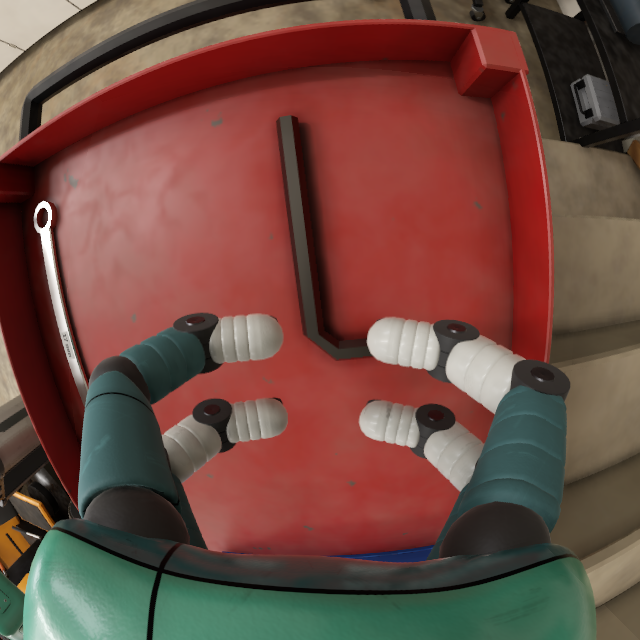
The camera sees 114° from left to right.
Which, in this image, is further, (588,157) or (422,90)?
(588,157)

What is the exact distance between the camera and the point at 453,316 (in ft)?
0.646

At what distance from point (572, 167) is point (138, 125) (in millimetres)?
1009

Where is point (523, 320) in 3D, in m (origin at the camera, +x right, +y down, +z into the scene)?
(0.131, 0.000, 0.179)

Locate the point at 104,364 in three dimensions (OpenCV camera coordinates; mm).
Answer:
(-59, 12, 74)

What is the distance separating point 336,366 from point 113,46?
0.911ft

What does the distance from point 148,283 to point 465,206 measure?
0.713ft

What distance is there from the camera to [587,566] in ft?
0.776

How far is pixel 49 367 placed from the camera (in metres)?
0.227

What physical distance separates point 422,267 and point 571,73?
119.0cm

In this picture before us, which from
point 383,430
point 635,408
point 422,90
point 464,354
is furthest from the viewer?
point 635,408

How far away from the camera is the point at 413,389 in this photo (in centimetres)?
21.1

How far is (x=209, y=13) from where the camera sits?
12.9cm

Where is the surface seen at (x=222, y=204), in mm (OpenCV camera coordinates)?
(-61, -73, 188)

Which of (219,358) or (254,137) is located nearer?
(219,358)

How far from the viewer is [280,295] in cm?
20.0

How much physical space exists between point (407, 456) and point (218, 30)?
1.317 meters

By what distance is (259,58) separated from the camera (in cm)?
14.4

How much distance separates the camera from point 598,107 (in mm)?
550

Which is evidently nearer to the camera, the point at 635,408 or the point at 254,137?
the point at 254,137

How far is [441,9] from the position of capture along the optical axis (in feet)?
2.304

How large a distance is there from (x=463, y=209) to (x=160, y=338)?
181 millimetres

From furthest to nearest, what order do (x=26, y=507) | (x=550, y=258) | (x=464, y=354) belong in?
(x=26, y=507), (x=550, y=258), (x=464, y=354)
